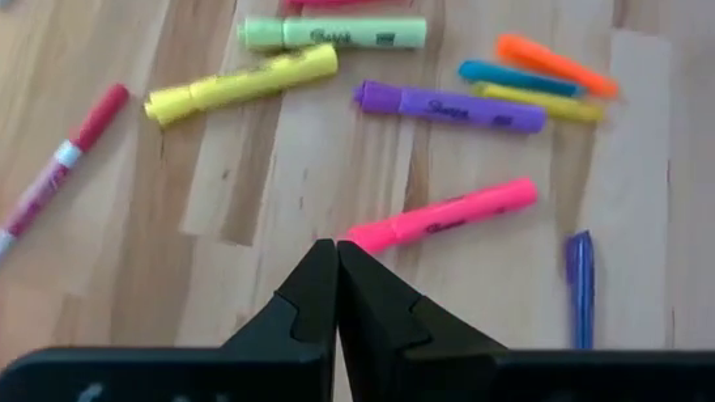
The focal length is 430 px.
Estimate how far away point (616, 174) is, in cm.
27.9
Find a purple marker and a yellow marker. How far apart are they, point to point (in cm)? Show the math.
Purple marker: at (446, 106), depth ≈ 26.4 cm
Yellow marker: at (292, 68), depth ≈ 26.0 cm
Difference across the image ≈ 9.9 cm
Depth difference = 26.4 − 26.0 = 0.4 cm
Distance = √(difference across the image² + depth difference²) = √(9.9² + 0.4²) = 9.9 cm
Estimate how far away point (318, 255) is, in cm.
9.5
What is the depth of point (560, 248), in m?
0.267
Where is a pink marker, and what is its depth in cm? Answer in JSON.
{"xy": [35, 198], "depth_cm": 24.3}
